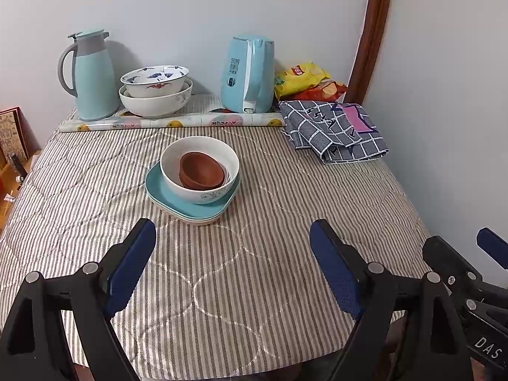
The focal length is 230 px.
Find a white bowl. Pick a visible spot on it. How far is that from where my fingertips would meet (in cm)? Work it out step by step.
Where the fingertips would meet: pixel (232, 219), depth ≈ 13.1 cm
White bowl: pixel (192, 196), depth ≈ 31.2 cm
Ahead = object depth - fingertip depth = 31.2 - 13.1 = 18.1 cm
Right of the fingertips ≈ -5.7 cm
Down from the fingertips ≈ 1.5 cm
Total distance = sqrt(ahead^2 + right^2 + down^2) = sqrt(18.1^2 + (-5.7)^2 + 1.5^2) = 19.0 cm
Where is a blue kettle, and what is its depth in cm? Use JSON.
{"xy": [247, 74], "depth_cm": 51.4}
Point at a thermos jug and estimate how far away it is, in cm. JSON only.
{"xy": [91, 76], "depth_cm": 45.7}
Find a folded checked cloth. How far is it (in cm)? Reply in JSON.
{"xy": [332, 130], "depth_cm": 52.2}
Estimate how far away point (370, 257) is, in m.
0.311
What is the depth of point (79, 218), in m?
0.320
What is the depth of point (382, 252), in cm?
31.7
